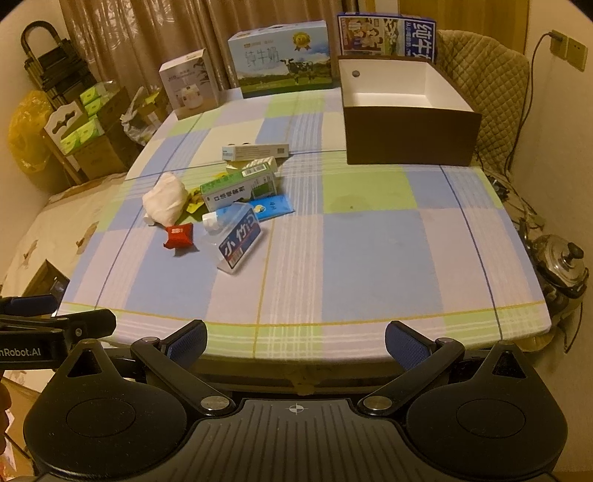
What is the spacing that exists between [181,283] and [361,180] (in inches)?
12.94

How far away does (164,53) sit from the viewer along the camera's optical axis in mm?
1266

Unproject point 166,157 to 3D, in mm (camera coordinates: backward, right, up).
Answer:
(-601, -318, 245)

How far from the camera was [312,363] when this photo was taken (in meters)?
0.288

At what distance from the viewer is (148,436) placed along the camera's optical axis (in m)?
0.042

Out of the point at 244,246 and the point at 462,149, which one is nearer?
the point at 244,246

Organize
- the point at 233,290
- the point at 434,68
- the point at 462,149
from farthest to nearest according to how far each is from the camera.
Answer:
1. the point at 434,68
2. the point at 462,149
3. the point at 233,290

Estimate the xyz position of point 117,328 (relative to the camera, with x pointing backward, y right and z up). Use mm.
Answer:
(-340, -264, -105)

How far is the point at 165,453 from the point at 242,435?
1.6cm

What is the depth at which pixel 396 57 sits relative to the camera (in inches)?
21.42

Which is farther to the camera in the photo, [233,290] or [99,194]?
[99,194]

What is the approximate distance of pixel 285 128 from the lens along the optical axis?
0.584m

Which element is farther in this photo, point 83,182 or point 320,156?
point 83,182

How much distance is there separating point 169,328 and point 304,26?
760mm

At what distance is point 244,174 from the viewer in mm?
411

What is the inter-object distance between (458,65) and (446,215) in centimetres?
65.5

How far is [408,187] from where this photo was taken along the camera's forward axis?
42.2cm

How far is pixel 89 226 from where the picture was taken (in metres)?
0.957

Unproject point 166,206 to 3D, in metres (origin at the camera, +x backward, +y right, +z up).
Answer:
(-0.429, -0.220, 0.086)

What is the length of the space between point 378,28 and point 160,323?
2.803ft

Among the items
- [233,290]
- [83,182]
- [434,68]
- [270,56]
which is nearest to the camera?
[233,290]

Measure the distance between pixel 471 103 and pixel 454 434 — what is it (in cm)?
54.5

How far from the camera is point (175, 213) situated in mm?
436
